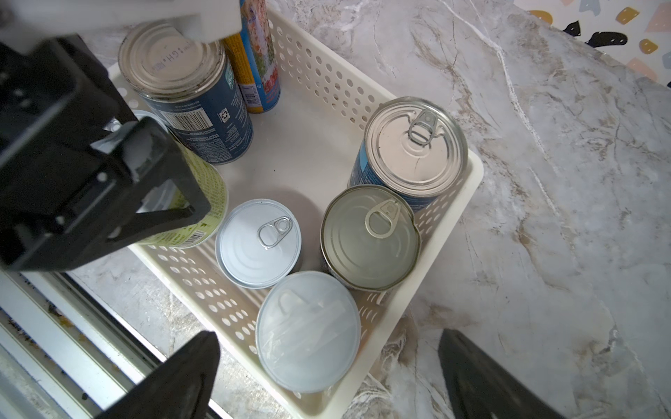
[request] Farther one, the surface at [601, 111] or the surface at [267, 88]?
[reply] surface at [601, 111]
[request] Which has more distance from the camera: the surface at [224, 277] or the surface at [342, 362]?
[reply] surface at [224, 277]
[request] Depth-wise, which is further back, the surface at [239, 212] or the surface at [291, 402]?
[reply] surface at [239, 212]
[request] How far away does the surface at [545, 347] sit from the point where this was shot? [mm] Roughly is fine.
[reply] 261
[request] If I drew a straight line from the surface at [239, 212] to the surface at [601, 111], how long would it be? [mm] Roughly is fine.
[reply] 541
